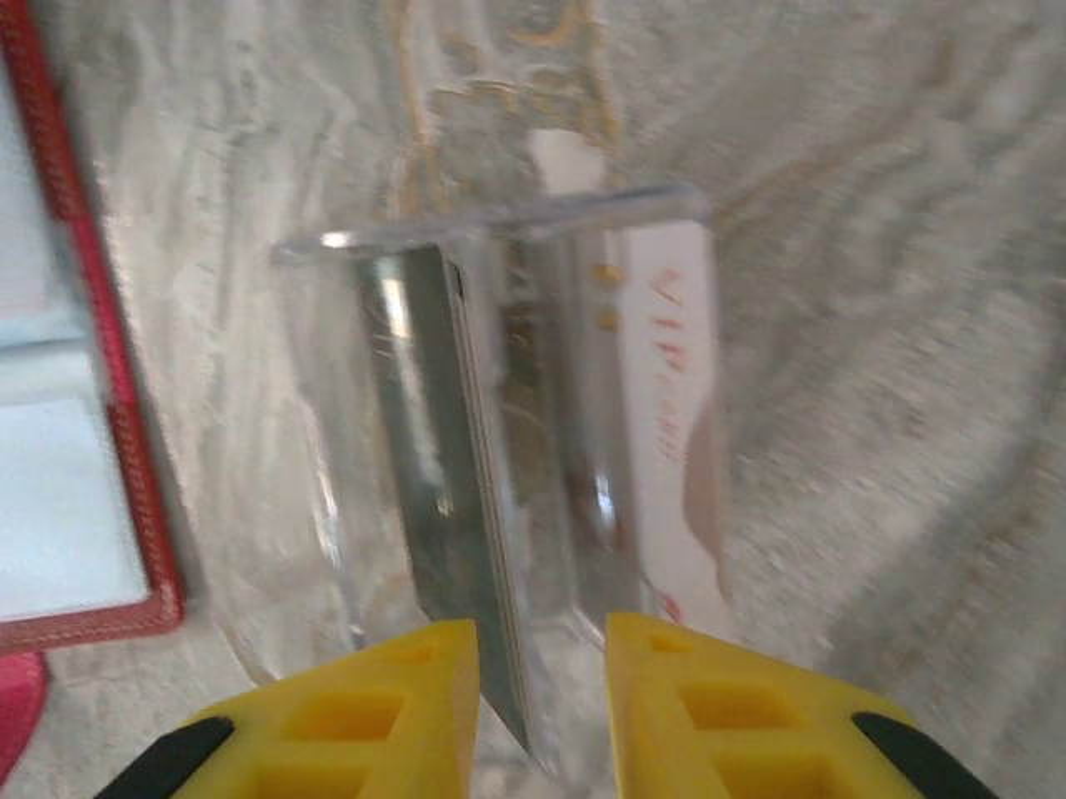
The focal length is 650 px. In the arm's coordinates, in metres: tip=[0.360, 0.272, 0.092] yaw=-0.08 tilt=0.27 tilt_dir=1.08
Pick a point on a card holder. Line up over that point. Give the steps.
Card holder: pixel (87, 558)
Where the gripper would land: (508, 493)
Error right in the image ≈ -0.100 m
Error up in the image ≈ -0.012 m
Image right, in the arm's axes = (cos(yaw), sin(yaw)) = (cos(-0.08), sin(-0.08)) = (0.997, -0.080)
Image up, in the arm's axes = (-sin(yaw), cos(yaw)) = (0.080, 0.997)
Move = error right × image right + error up × image up = -0.100 × (0.997, -0.080) + (-0.012) × (0.080, 0.997) = (-0.101, -0.004) m
Target = tip + move = (0.360, 0.272) + (-0.101, -0.004) = (0.259, 0.268) m
Distance to move = √((-0.101)² + (-0.004)²) = 0.101 m
Already lined up (within 0.02 m)? 0.101 ≥ 0.02, so no
